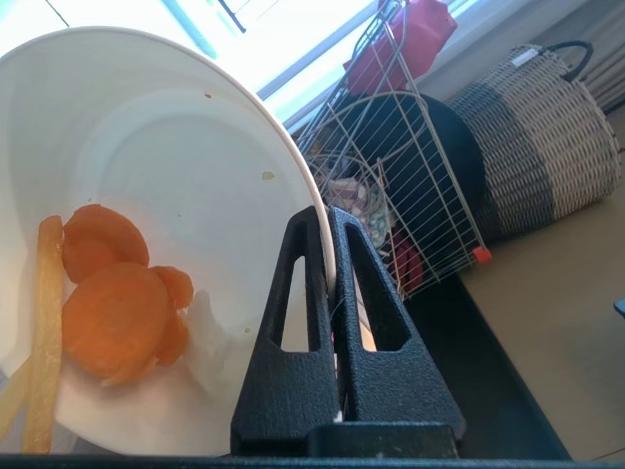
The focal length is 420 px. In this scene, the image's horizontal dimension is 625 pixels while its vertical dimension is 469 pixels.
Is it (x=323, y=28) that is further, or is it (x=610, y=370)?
(x=323, y=28)

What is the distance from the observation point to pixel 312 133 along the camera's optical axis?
867mm

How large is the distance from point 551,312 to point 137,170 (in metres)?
0.853

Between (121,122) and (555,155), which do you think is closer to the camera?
(121,122)

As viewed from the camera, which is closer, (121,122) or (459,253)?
(121,122)

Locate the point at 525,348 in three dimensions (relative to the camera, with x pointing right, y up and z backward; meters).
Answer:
(0.399, -0.216, -0.809)

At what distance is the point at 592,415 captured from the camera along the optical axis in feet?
2.210

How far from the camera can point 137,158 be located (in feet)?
0.541

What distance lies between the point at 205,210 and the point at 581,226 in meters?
0.956

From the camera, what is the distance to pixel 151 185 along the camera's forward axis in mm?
172

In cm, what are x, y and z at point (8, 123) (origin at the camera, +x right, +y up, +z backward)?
(-9.9, 3.6, -13.1)

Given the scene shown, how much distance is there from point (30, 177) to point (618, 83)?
1.243 m

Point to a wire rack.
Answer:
(393, 162)

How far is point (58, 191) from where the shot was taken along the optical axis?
0.161m

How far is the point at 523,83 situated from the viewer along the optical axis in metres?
0.883

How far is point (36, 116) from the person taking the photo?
136mm

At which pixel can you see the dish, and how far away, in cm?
(132,130), 15.7 cm

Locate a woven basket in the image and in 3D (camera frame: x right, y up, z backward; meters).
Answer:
[536,142], at (0.443, 0.181, -0.858)

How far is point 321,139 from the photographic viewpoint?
34.52 inches

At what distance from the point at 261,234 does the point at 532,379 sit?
30.35 inches
